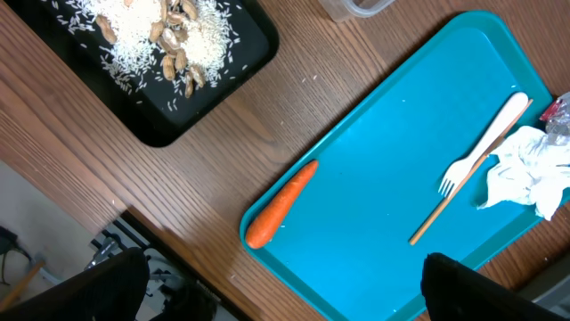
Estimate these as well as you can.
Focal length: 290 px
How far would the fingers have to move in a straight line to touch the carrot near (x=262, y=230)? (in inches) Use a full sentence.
The distance from the fingertips to the carrot near (x=262, y=230) is 10.7 inches.
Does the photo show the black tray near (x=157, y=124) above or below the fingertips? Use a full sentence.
In the photo, the black tray near (x=157, y=124) is above the fingertips.
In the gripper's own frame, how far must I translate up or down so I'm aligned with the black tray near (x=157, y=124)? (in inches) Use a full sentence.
For the arm to point straight at the black tray near (x=157, y=124), its up/down shift in the gripper's own frame is 1.5 inches down.
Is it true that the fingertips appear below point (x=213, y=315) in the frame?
No.
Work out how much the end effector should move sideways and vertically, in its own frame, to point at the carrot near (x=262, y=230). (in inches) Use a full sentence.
The sideways and vertical offset from the gripper's axis to the carrot near (x=262, y=230) is 1.2 inches left and 6.4 inches down.
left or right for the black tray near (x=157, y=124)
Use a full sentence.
The black tray near (x=157, y=124) is positioned to the gripper's left.
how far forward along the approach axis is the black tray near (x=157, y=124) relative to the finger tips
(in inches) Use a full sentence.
Measured along the approach axis, the fingertips are short of the black tray near (x=157, y=124) by 10.0 inches.
